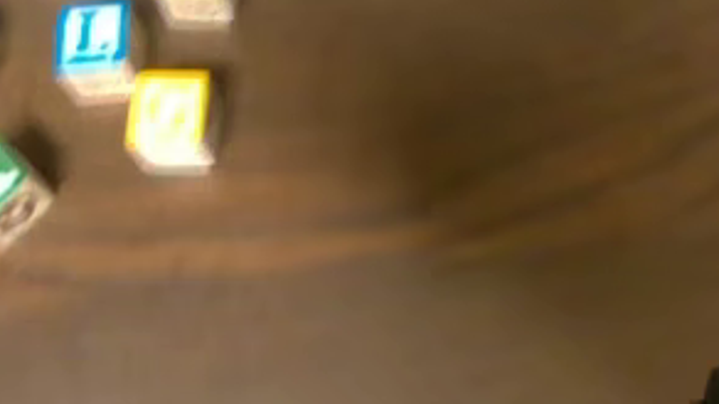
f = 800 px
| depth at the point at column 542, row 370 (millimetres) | 307 |
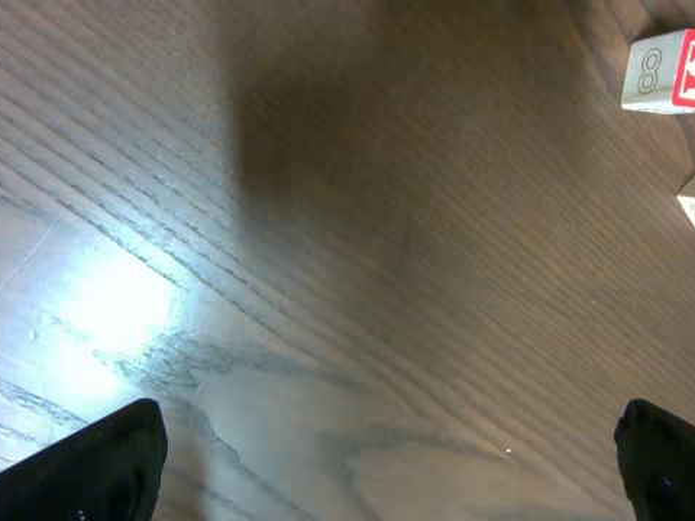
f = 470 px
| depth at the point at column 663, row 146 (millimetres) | 225 |
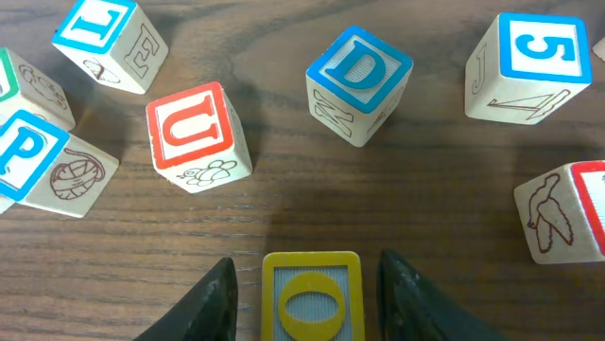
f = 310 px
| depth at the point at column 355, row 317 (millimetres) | 86 |
